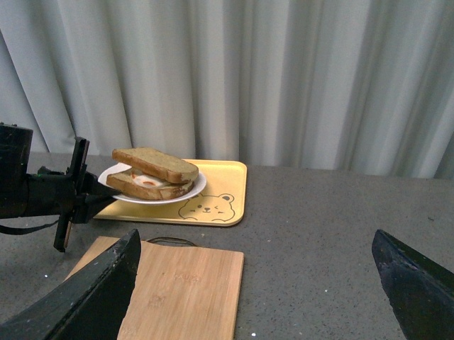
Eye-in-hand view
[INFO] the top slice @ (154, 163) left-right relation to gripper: left
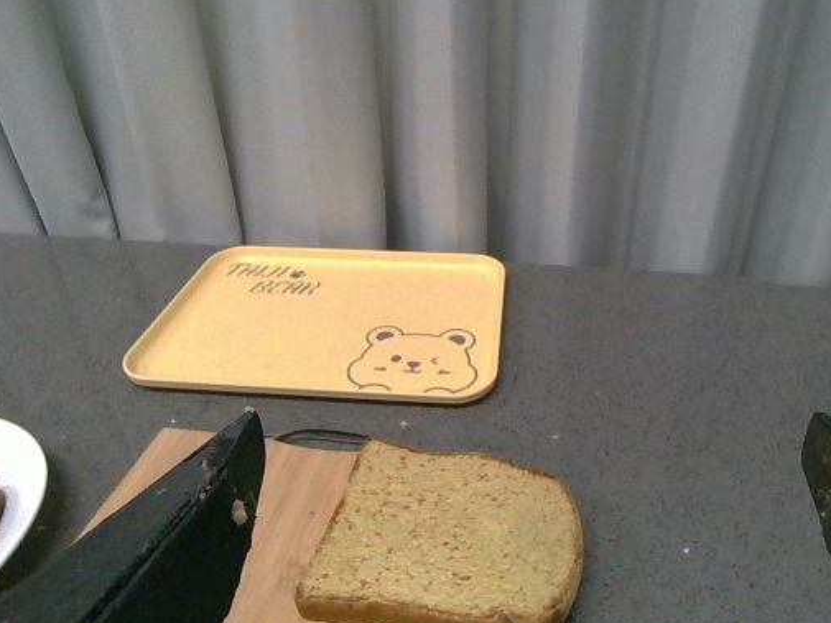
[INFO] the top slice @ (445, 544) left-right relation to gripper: left
